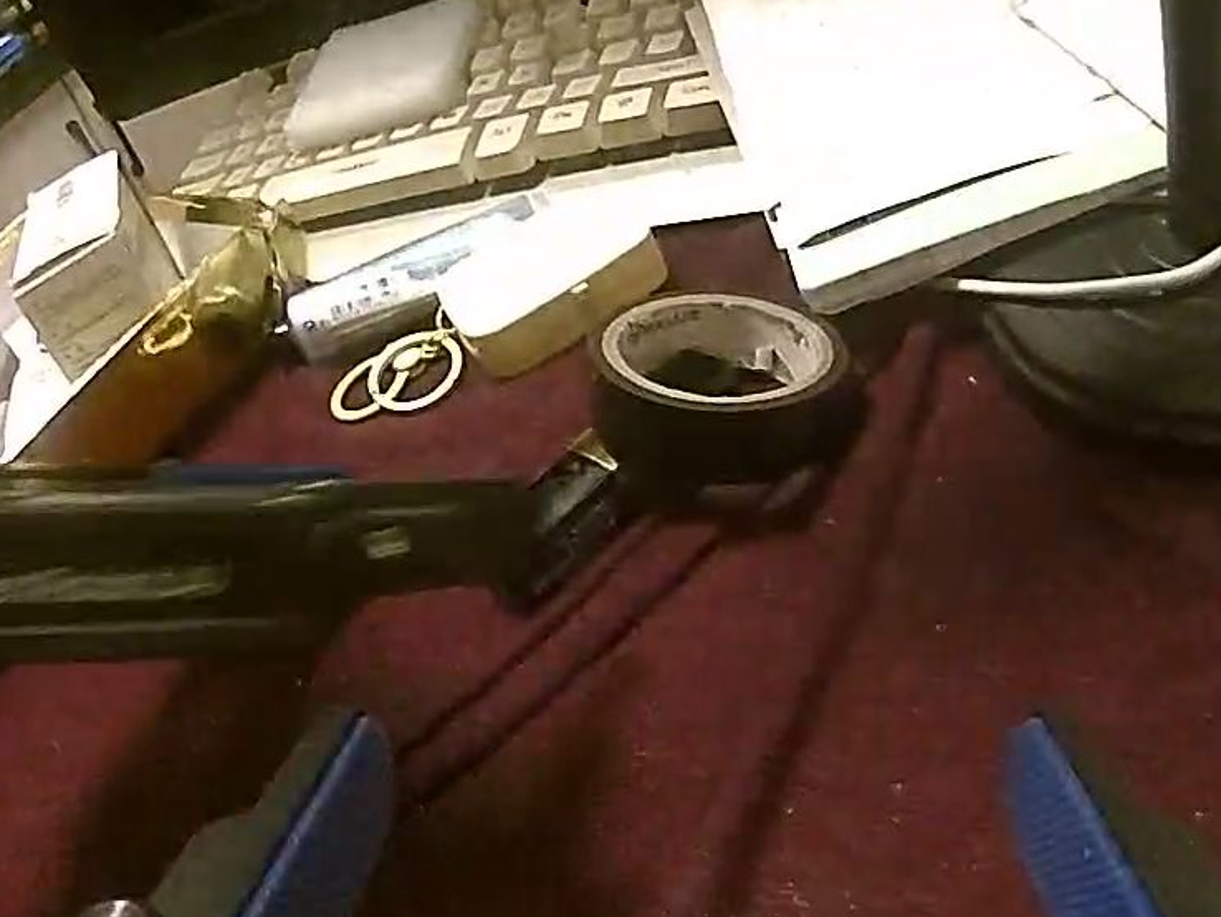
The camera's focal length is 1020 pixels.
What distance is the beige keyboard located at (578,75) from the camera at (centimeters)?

Around 34.7 centimeters.

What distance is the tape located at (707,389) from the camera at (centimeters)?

Around 22.5 centimeters.

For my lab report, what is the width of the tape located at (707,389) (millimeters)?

I'd put it at 55 millimeters.

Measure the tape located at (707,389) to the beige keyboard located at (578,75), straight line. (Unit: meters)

It's about 0.178 meters.

